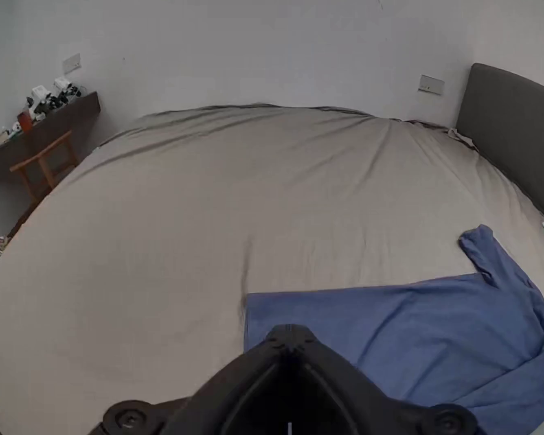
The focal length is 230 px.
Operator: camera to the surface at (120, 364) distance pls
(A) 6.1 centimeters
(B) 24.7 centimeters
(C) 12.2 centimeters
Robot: B
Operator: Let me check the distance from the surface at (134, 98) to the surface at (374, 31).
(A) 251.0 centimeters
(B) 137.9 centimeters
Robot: B
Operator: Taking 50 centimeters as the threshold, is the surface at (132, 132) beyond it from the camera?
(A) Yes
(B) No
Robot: A
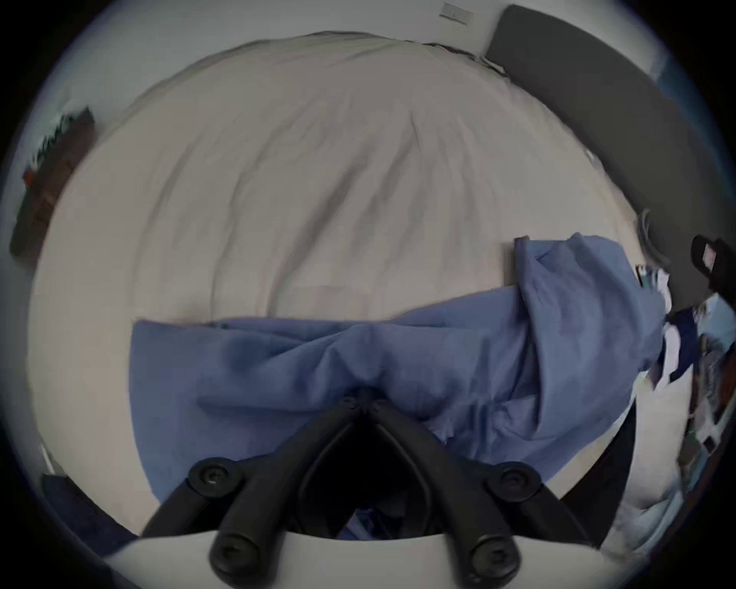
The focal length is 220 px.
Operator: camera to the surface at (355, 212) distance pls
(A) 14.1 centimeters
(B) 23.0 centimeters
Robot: A
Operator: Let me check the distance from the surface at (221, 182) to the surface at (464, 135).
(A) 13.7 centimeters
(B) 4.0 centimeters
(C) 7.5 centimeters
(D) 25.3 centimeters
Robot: D
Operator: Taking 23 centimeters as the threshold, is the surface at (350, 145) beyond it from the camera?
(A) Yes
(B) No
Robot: B
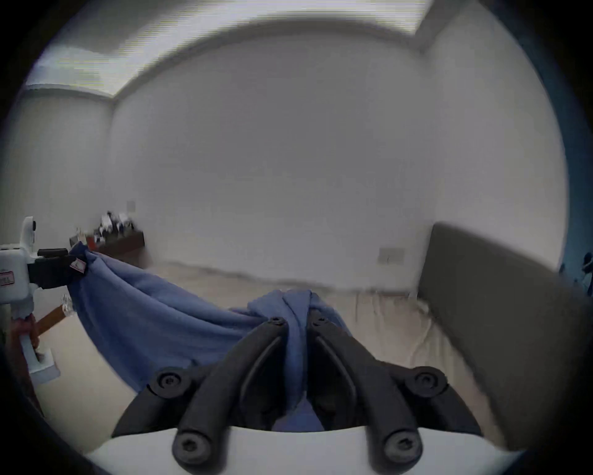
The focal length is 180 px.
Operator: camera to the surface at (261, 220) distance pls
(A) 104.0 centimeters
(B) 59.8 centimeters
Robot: A
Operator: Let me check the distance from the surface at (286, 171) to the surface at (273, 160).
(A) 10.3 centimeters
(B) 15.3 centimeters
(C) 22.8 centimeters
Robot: A
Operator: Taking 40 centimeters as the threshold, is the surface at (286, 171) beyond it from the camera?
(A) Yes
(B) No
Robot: A
